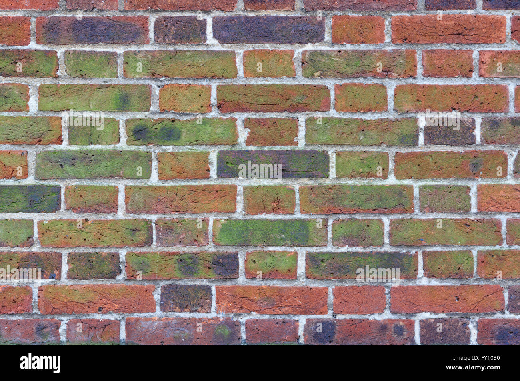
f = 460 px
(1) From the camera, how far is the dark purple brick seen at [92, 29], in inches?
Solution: 33.9in.
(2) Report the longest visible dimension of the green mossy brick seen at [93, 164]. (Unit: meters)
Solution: Somewhere around 0.216m.
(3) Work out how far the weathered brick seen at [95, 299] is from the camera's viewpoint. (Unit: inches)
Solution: Looks like 34.4in.
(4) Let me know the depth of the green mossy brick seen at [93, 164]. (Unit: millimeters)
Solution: About 862mm from the camera.
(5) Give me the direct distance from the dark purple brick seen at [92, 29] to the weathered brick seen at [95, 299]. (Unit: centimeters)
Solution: Best guess: 51.0cm.
